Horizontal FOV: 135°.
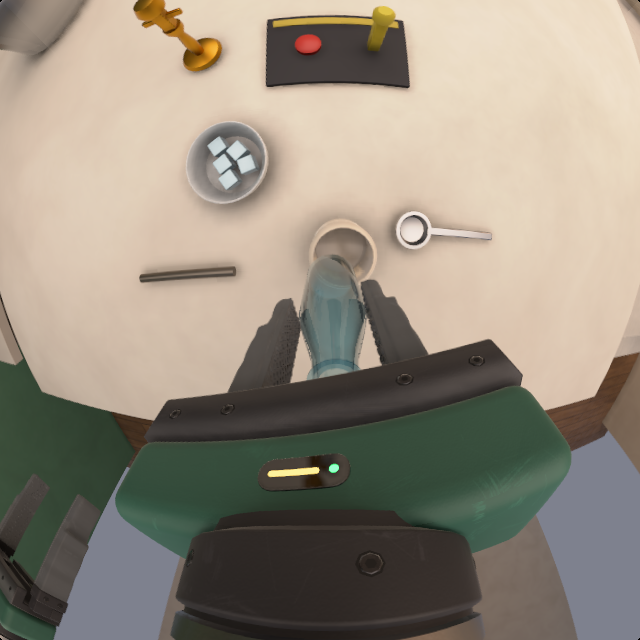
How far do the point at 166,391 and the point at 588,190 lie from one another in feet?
3.209

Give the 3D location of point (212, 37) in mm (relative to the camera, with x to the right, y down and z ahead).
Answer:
(-164, -431, 227)

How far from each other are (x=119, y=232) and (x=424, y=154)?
1.667 ft

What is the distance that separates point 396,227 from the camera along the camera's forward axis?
1.132 feet

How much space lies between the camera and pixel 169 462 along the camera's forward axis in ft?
0.184

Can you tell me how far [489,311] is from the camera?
16.45 inches

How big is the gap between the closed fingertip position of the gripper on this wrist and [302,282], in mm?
229

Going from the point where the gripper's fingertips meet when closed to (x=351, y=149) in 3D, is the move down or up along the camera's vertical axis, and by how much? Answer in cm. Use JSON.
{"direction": "up", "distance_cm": 22.2}

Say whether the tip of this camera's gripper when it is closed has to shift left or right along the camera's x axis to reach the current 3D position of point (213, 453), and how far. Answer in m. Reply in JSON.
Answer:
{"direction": "left", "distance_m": 0.033}

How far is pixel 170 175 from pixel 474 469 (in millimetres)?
462

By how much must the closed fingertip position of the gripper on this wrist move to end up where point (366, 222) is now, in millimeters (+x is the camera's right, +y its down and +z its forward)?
(59, -128, 179)

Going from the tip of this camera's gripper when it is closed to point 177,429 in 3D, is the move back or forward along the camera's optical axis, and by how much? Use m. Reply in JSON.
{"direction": "back", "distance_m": 0.116}

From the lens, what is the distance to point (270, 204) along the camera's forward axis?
0.356 meters

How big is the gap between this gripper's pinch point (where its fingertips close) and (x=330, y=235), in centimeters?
21.6

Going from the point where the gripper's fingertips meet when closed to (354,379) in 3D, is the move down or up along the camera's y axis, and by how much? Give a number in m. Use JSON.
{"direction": "down", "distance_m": 0.026}

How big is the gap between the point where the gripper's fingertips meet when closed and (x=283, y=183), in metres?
0.245

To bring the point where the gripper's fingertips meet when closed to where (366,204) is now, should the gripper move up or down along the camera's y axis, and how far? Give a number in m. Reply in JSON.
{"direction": "up", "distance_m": 0.151}

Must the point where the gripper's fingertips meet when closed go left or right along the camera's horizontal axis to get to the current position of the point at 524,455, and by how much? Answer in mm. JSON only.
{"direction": "right", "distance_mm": 31}

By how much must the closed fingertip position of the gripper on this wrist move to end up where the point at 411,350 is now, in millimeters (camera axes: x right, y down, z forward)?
(26, 21, -91)

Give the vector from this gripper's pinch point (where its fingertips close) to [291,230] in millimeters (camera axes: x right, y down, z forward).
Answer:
(-47, -118, 187)
